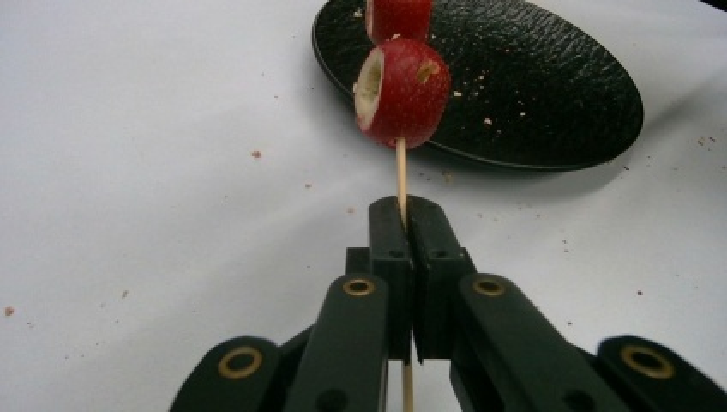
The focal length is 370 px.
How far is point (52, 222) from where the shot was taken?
0.148m

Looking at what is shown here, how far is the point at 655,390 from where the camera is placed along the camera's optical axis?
0.162 ft

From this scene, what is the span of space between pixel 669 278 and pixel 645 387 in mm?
162

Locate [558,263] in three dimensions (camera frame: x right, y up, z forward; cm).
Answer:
(8.9, -2.6, 17.0)

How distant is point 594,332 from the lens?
0.150 metres

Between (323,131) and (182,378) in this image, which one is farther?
(323,131)

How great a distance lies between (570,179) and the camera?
206 mm

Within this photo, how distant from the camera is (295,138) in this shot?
19.6 cm

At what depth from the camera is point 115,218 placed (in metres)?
0.153

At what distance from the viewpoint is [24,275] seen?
0.438ft

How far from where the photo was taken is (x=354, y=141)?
0.201 meters

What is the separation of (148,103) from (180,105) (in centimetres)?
1.7

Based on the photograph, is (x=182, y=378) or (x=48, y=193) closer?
(x=182, y=378)

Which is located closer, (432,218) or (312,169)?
(432,218)

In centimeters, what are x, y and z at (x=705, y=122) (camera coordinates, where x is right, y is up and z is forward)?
(24.5, 6.0, 26.5)

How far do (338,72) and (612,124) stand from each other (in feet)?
0.524

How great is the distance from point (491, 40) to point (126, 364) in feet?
0.951

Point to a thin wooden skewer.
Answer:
(398, 167)
